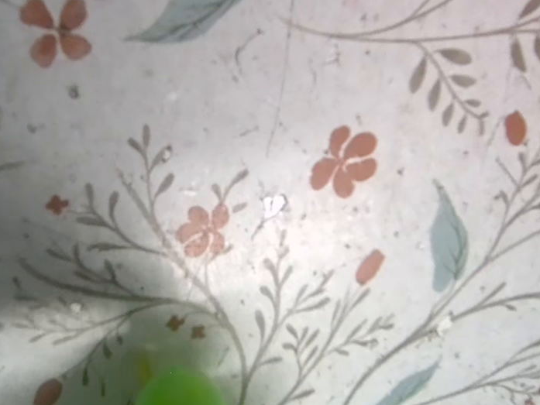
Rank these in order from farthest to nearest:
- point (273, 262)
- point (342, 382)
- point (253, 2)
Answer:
point (342, 382) → point (273, 262) → point (253, 2)

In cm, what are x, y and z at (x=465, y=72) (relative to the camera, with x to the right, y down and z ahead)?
(4.5, -2.9, 12.8)

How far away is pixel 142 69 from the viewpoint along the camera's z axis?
9.8 cm

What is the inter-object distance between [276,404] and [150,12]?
10.0 cm

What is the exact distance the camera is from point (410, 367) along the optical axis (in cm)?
15.9

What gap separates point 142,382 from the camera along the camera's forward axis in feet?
0.407

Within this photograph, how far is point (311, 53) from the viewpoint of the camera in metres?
0.111

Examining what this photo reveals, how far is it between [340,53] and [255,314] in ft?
0.200

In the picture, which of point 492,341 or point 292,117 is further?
point 492,341

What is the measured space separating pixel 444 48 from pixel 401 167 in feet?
0.089

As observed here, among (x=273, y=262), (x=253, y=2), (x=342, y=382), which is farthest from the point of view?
(x=342, y=382)

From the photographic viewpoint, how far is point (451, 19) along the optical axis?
0.121m

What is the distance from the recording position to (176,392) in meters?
0.110

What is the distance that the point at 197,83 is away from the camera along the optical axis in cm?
10.3

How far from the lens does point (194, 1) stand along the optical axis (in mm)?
97

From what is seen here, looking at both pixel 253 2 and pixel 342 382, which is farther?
pixel 342 382

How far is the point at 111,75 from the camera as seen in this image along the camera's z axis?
0.096 meters

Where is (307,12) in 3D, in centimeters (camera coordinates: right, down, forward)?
(0.7, -3.6, 10.7)

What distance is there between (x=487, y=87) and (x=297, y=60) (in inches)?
2.01

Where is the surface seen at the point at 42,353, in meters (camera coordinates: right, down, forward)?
(-0.050, 0.031, 0.111)

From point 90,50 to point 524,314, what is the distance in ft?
0.477

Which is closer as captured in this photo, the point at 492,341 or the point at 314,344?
the point at 314,344

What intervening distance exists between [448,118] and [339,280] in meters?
0.045
